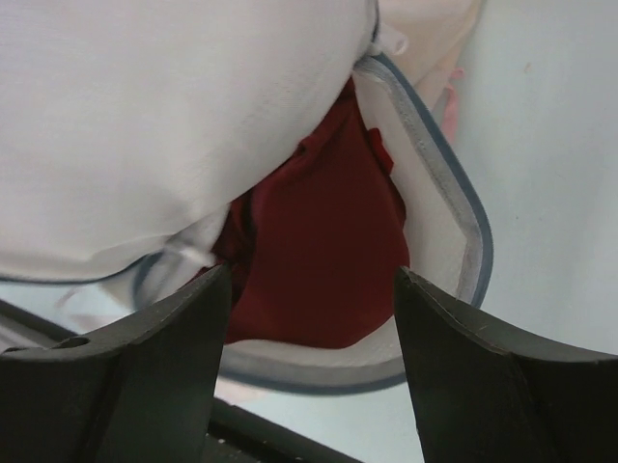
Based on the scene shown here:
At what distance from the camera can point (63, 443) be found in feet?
0.187

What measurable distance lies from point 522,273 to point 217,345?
225 mm

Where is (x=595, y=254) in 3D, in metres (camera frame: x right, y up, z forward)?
(0.186, -0.013, 0.246)

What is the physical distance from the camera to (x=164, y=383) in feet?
0.281

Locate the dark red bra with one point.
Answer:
[319,247]

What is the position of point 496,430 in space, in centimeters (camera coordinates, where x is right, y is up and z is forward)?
(3.3, -3.6, 6.8)

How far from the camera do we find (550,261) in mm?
257

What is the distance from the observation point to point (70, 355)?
0.215 feet

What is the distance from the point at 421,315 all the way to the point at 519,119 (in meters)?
0.218

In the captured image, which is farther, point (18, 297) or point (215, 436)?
point (18, 297)

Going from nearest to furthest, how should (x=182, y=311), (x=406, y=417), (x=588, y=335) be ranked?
(x=182, y=311) → (x=588, y=335) → (x=406, y=417)

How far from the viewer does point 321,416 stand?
0.329 metres

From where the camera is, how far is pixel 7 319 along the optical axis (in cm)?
52.2

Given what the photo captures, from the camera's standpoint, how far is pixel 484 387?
0.071 metres

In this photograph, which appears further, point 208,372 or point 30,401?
point 208,372

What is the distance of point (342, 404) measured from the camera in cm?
32.1

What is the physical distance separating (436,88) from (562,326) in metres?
0.187

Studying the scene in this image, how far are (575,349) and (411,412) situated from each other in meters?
0.256
